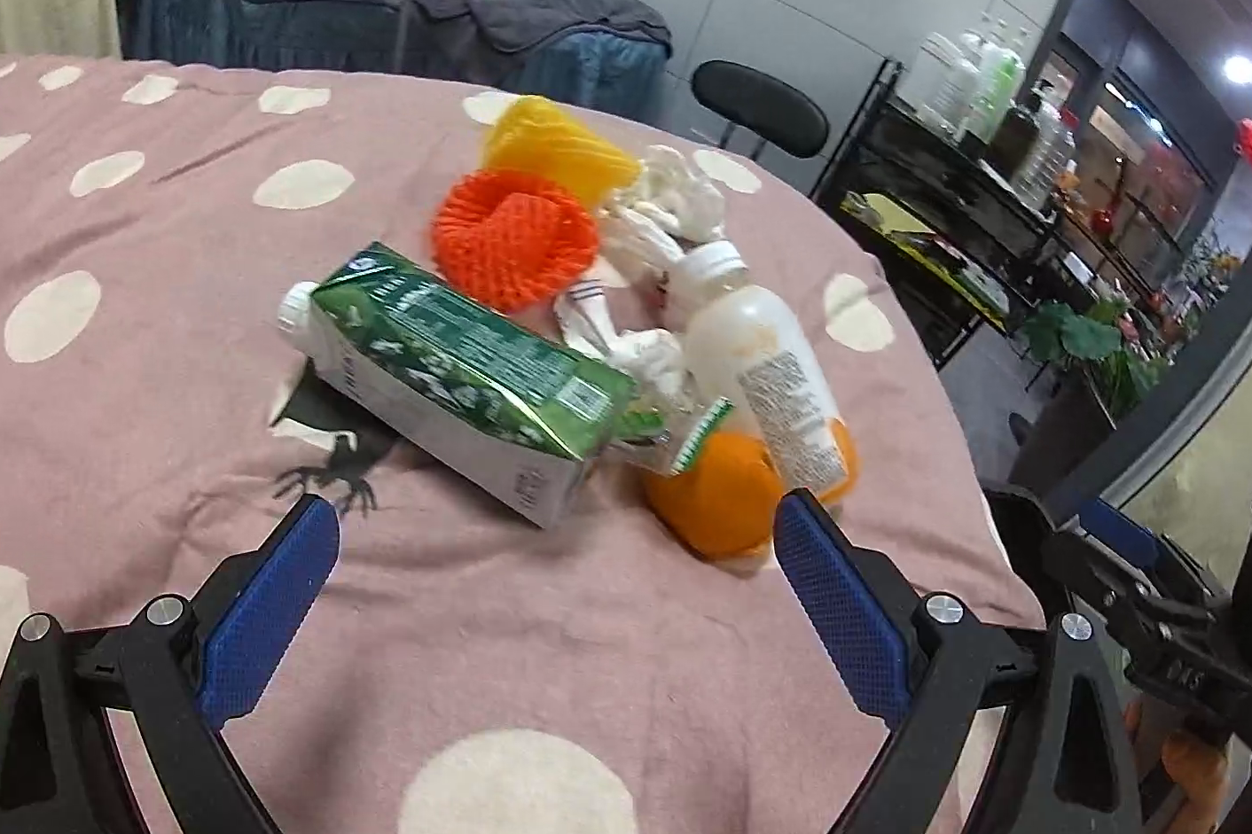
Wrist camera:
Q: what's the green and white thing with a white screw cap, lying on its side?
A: a drink carton
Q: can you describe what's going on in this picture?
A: a gripper with blue pads is reaching over a surface covered in a pink cloth with pale spots. there's a pile of stuff on it, including a green drink carton, a plastic bottle, red and yellow foam netting and some crumpled white bits. behind it you can see a black chair, a shelf with bottles and some plants.
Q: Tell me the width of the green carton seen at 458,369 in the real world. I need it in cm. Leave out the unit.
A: 5.5
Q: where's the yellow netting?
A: it's on the pink spotted cloth, right next to the red netting.
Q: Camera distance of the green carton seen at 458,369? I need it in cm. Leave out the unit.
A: 17.1
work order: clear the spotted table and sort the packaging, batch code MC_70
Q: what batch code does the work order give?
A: the batch code is MC_70.
